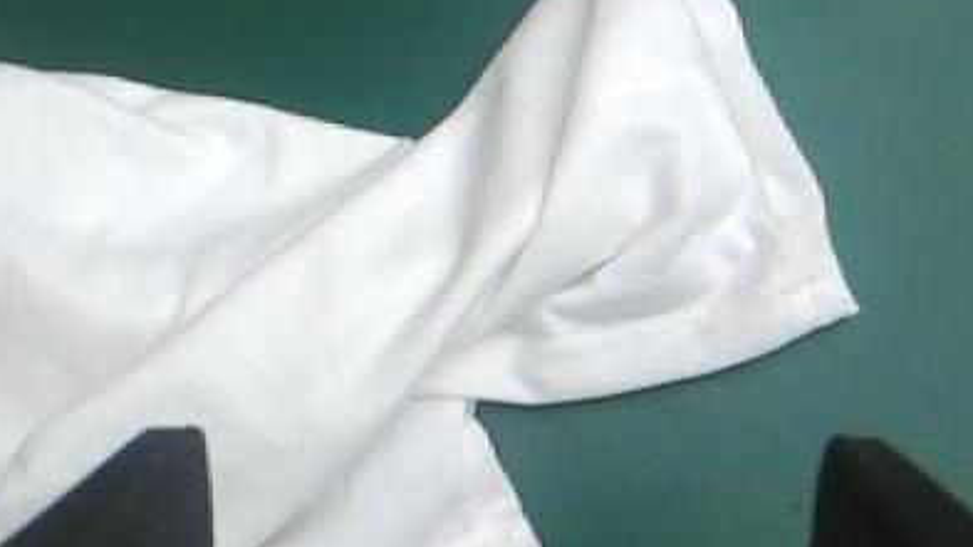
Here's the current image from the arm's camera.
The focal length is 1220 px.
How far is the fingertip position from the hemmed white sleeve at pixel (x=701, y=221)? Use millimeters. -> 252 millimeters
